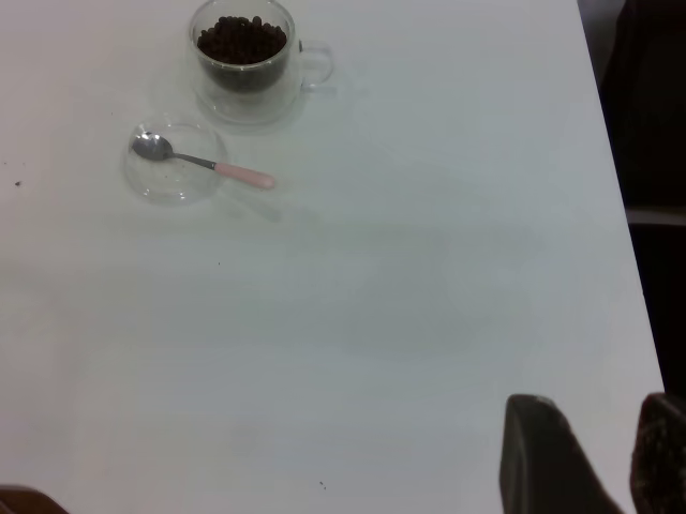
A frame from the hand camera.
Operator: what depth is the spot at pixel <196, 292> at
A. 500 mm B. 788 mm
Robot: A
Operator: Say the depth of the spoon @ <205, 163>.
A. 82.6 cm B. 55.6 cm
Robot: B
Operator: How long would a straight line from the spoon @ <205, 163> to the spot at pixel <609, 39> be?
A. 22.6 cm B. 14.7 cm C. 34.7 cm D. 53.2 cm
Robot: D
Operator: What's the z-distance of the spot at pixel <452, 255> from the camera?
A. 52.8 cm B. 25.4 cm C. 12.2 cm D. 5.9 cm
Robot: A
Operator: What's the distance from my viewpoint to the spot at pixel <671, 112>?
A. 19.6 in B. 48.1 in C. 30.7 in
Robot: C
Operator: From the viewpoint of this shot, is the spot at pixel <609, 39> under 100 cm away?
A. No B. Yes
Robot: B
